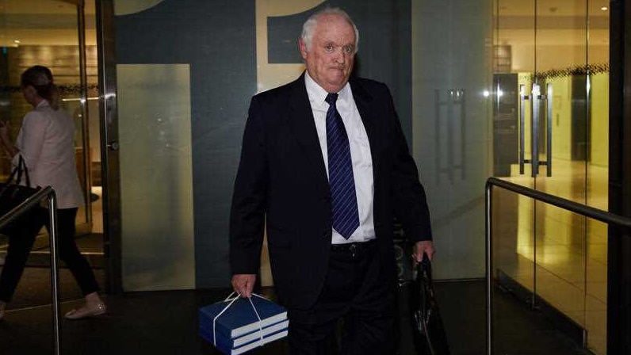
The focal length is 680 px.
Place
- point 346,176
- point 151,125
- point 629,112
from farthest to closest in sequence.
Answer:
point 151,125, point 629,112, point 346,176

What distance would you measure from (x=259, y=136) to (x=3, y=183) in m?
2.37

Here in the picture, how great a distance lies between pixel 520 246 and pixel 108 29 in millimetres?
3237

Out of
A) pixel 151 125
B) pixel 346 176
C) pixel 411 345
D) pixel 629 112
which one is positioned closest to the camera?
pixel 346 176

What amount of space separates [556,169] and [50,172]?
3.08m

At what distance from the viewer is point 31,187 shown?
4.07m

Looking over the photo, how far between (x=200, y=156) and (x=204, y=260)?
76 cm

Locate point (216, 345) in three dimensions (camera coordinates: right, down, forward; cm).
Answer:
(-34, 58, 234)

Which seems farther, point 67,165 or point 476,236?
point 476,236

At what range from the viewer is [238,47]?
479 centimetres

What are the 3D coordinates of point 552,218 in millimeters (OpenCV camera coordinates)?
(1462, 252, 4176)

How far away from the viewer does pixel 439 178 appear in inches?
197

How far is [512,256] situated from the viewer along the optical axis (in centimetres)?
478

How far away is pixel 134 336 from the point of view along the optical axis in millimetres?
4055

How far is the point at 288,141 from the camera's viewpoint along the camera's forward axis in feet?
7.50

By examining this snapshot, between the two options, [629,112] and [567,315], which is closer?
[629,112]

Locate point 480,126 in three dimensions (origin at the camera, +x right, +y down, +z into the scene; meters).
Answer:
(1.22, -0.38, 5.00)

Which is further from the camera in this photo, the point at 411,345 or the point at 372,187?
the point at 411,345

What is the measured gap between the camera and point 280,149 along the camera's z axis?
229cm

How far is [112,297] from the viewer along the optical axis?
4906mm

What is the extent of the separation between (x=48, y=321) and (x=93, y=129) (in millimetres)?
2642

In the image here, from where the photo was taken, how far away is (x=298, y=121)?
90.2 inches

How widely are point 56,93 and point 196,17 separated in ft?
3.69
